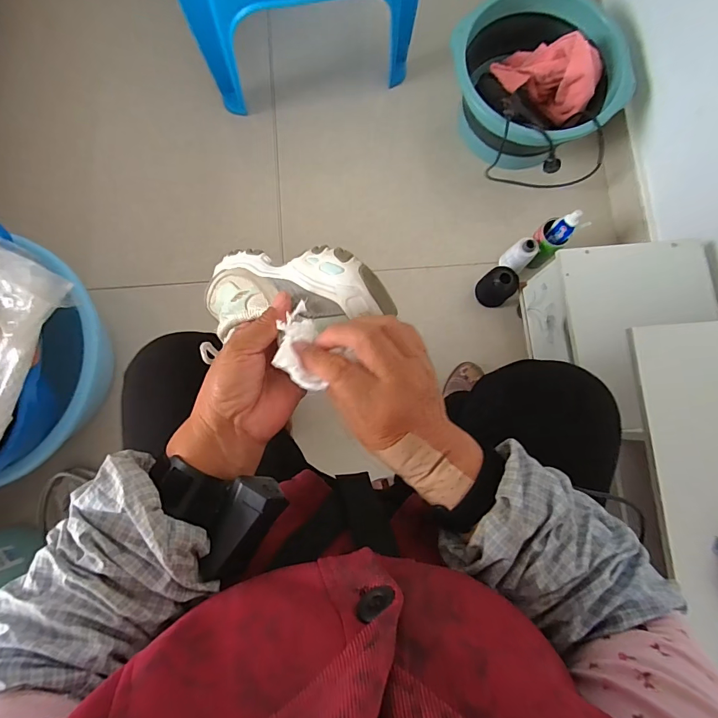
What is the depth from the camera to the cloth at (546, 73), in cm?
89.6
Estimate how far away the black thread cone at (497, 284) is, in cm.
90.4
